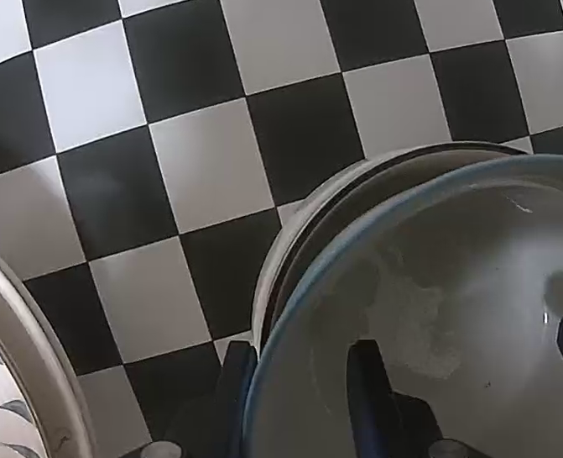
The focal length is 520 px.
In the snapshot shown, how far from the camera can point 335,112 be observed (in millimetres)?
174

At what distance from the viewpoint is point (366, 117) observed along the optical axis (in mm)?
176

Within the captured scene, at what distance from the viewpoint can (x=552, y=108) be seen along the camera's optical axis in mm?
185

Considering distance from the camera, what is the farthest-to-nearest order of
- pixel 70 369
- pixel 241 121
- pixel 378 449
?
pixel 241 121 → pixel 70 369 → pixel 378 449

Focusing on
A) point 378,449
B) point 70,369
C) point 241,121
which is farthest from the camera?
point 241,121

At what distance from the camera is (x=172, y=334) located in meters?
0.177

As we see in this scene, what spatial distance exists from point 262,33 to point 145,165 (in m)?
0.060

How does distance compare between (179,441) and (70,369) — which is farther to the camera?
(70,369)

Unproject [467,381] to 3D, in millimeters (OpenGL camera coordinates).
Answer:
(60, -50, -156)

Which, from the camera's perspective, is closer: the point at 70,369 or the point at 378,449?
the point at 378,449

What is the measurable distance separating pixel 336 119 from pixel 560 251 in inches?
3.39

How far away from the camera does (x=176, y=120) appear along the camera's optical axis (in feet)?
0.550

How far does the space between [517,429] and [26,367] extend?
156 mm

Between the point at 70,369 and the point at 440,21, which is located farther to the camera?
the point at 440,21

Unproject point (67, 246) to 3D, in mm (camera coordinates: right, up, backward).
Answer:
(-74, -6, -168)

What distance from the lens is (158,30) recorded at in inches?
6.41

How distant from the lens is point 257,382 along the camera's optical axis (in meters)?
0.107

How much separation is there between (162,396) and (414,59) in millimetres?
153

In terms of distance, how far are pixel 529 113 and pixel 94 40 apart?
165 mm

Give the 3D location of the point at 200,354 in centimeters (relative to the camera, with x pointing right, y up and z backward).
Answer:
(-2.9, -4.4, -17.9)

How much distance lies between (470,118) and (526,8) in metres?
0.055

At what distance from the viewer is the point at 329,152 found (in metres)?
0.175

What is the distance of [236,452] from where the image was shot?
0.284 feet
